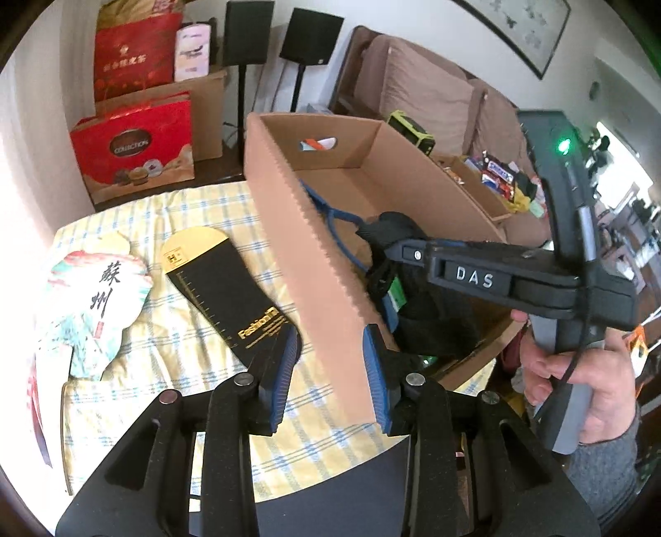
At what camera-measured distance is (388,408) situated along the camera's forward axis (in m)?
0.068

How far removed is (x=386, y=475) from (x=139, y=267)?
355 millimetres

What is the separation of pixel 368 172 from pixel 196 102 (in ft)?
1.581

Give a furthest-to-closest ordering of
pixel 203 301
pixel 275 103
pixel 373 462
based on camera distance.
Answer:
pixel 275 103
pixel 203 301
pixel 373 462

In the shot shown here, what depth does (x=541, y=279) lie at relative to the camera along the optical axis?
0.081 meters

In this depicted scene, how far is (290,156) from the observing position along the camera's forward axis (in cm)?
38.3

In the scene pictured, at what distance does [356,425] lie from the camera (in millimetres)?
212

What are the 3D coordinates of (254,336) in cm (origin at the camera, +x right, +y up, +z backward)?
(-7.3, -6.9, -24.1)

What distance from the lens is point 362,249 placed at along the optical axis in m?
0.344

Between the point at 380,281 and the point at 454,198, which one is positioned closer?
the point at 380,281

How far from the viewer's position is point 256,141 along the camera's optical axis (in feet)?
0.954

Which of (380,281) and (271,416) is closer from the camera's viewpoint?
(271,416)

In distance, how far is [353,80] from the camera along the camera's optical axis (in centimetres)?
87.7

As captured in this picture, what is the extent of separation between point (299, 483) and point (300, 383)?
10.2cm

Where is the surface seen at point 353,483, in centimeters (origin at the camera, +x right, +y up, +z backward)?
(2.5, -21.0, -18.1)

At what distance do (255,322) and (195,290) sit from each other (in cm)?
7.7

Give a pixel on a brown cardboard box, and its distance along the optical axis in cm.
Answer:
[298, 231], 22.0 cm

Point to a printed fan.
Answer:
(98, 301)

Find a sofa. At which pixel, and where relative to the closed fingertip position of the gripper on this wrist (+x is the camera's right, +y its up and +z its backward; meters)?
[429, 86], offset (0.411, 0.760, -0.640)

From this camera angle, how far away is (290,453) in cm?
18.3
